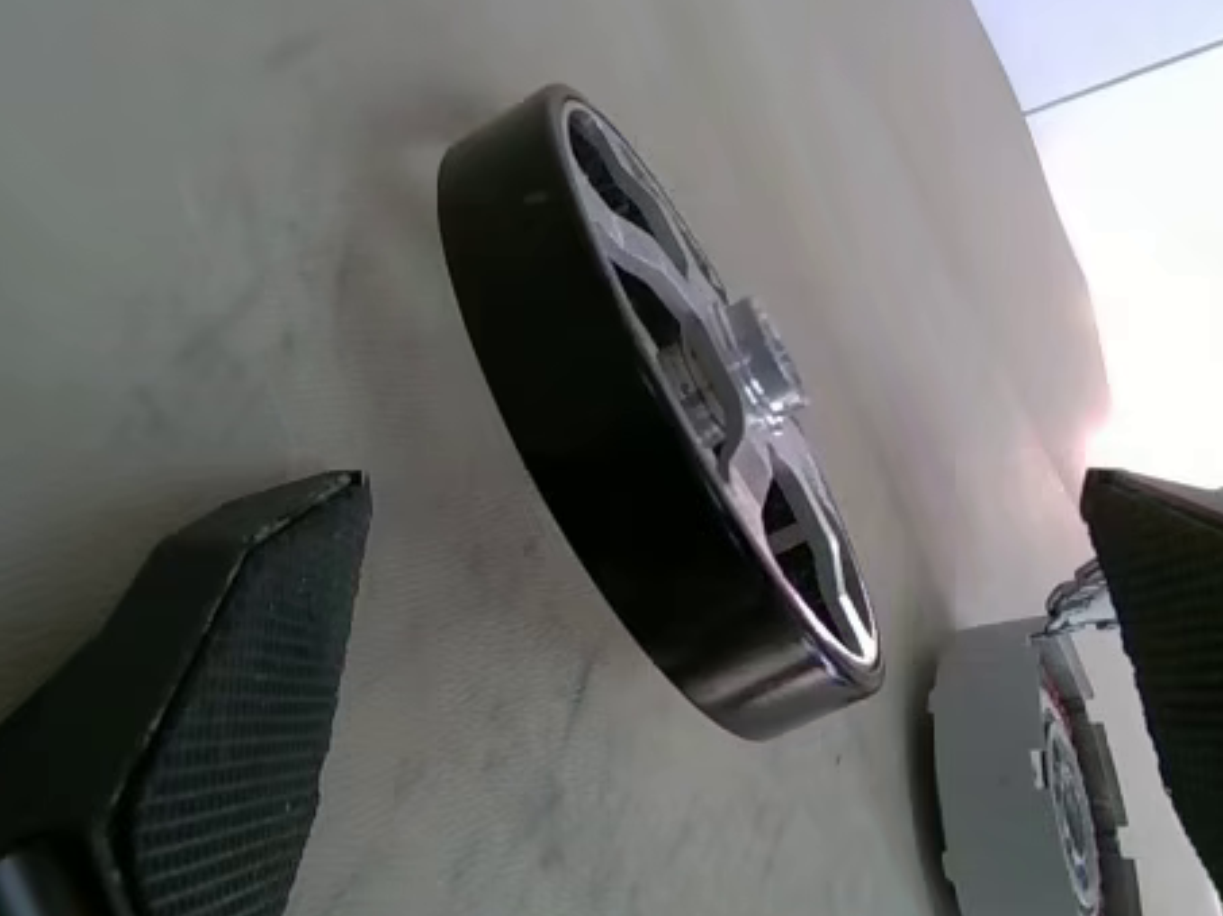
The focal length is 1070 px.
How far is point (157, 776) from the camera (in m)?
0.058
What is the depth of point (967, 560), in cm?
34.0
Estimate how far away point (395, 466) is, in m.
0.119
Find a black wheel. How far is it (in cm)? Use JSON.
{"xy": [649, 393], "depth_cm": 9.9}
